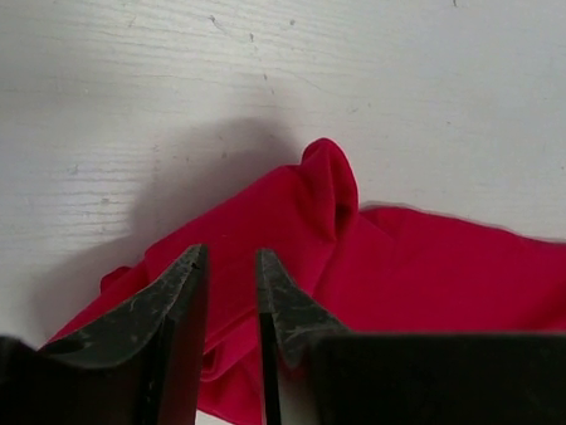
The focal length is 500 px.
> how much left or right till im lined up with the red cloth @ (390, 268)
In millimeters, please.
right: 87 mm
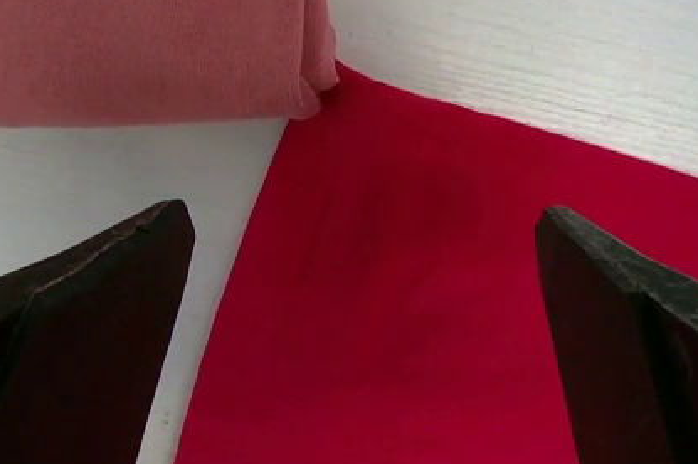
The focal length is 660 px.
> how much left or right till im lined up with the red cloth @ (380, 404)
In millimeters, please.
right: 4 mm
